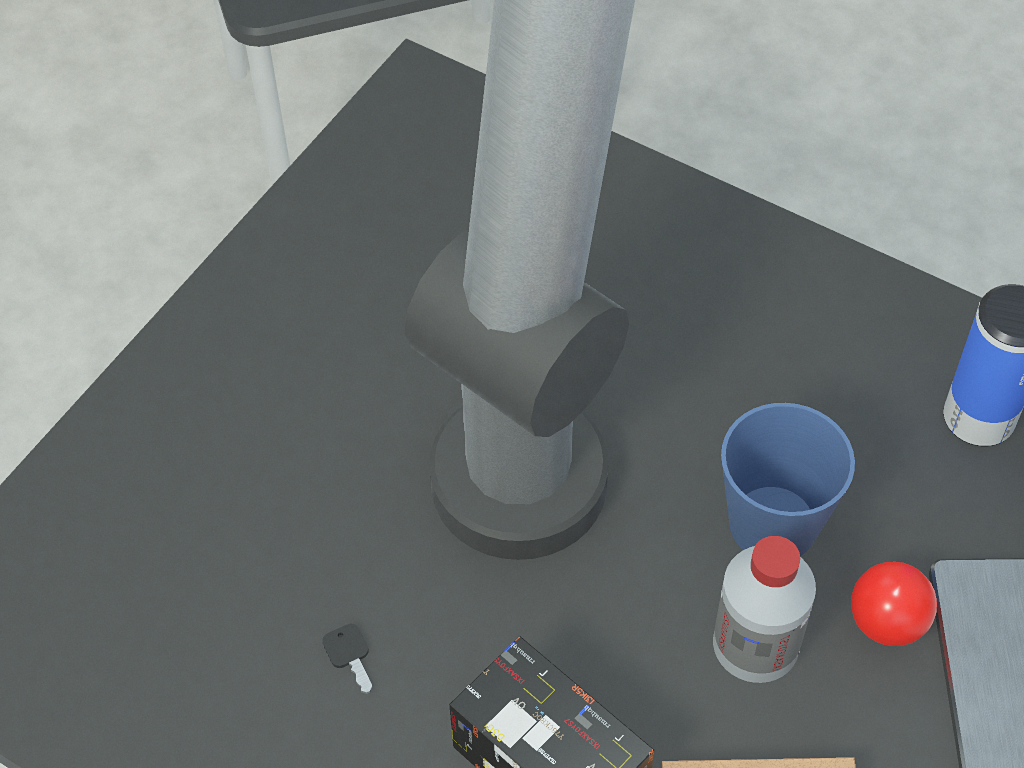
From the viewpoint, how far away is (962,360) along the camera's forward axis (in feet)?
4.129

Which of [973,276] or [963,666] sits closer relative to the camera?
[963,666]

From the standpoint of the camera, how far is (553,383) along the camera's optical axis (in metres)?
1.086

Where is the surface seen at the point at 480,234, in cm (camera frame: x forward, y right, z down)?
(104.2, -1.8, -8.8)

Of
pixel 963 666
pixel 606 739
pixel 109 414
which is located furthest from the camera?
pixel 109 414

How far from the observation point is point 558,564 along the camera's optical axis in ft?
4.117

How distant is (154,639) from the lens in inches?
48.25

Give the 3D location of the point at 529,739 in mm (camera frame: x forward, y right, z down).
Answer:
(1106, 11, 221)

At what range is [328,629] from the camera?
4.030 feet

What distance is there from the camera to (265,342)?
53.77 inches

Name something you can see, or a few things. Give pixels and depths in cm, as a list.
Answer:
- cup (784, 473): 127.1 cm
- bottle (763, 610): 112.9 cm

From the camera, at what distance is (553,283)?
1.053m

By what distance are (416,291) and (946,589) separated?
1.401ft

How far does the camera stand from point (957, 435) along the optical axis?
1.304 metres

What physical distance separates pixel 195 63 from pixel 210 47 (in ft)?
0.126

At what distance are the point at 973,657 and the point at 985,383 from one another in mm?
190

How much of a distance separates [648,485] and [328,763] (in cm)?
30.5

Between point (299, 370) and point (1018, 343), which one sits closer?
point (1018, 343)
